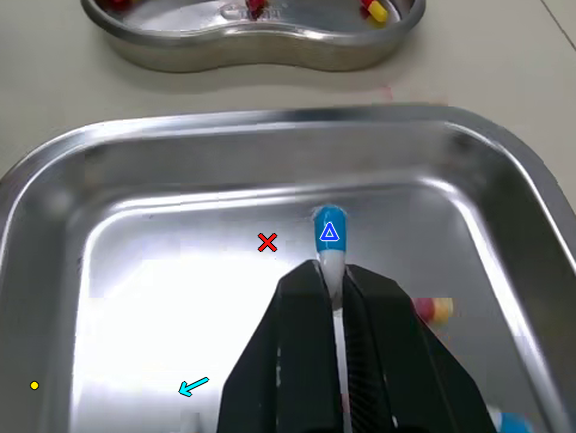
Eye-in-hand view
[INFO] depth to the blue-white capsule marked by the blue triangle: 105 millimetres
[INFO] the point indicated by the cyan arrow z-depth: 153 millimetres
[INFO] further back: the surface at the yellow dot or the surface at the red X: the surface at the red X
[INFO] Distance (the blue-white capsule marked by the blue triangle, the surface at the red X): 86 millimetres
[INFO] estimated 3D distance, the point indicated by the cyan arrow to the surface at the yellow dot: 45 millimetres
